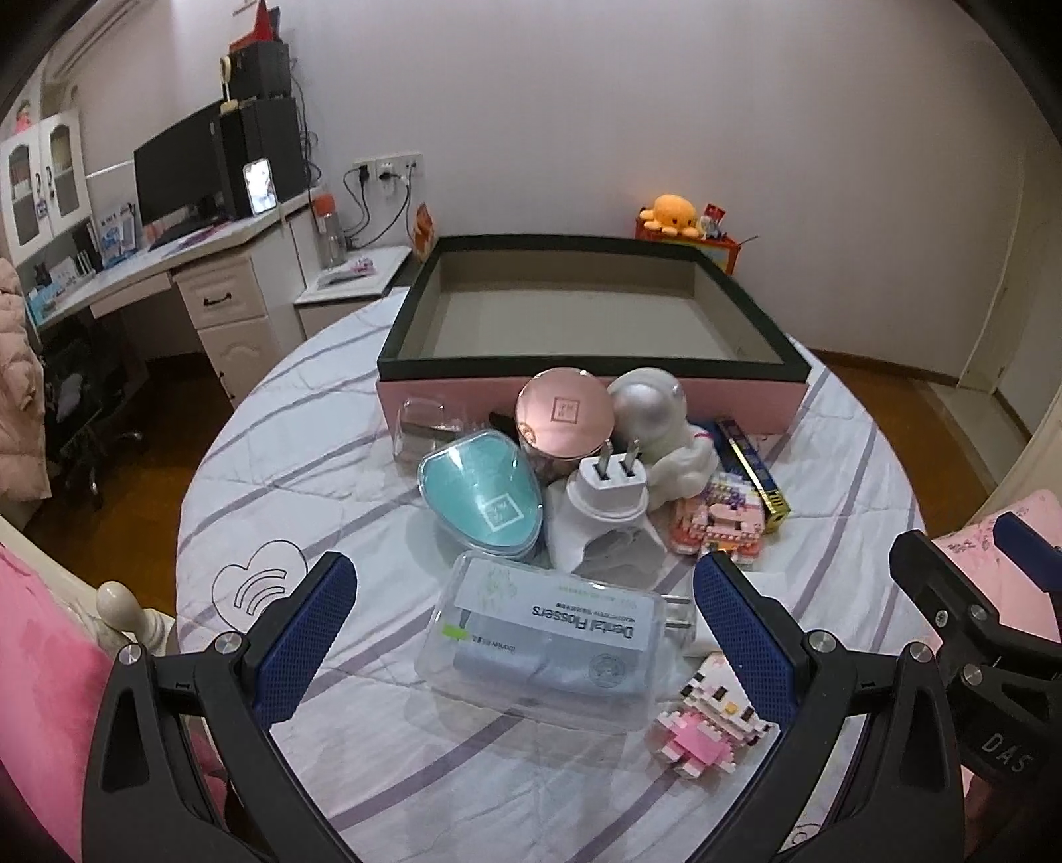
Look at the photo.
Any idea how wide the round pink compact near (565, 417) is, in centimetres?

4.6 cm.

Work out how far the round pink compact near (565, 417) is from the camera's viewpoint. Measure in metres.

0.184 m.

